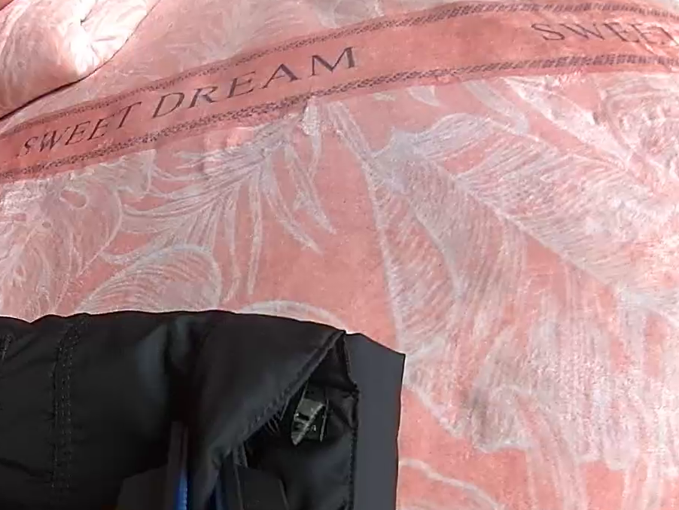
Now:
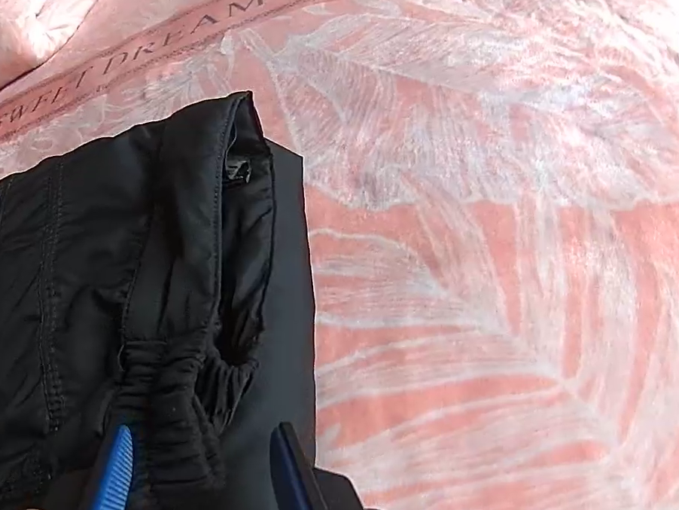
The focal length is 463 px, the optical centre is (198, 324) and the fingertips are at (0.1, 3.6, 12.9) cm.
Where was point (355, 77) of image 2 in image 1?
[476, 223]
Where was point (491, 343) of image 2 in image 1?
out of view
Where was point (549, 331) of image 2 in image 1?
out of view
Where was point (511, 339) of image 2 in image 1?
out of view
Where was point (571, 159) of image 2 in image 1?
out of view
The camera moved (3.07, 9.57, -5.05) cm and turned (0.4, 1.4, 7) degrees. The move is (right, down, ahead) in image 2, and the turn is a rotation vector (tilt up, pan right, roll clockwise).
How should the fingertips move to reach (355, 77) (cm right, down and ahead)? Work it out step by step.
Same point in image 1: (476, 223)
Lens distortion: too large to triangulate
Estimated depth ≈ 26.7 cm
Right of the camera ≈ 10.6 cm
Down from the camera ≈ -16.7 cm
Offset = (right, down, depth) − fingertips = (10.6, -16.7, 26.7) − (0.1, 3.6, 12.9) = (10.5, -20.3, 13.8) cm
Between the fingers? no
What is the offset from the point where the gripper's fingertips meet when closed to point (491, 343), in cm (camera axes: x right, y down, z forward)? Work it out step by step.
Same point in image 1: out of view, so can't triangulate
Estimated depth ≈ 15.3 cm
Right of the camera ≈ 11.3 cm
Down from the camera ≈ 0.8 cm
Offset = (right, down, depth) − fingertips = (11.3, 0.8, 15.3) − (0.1, 3.6, 12.9) = (11.2, -2.8, 2.4) cm
Between the fingers? no
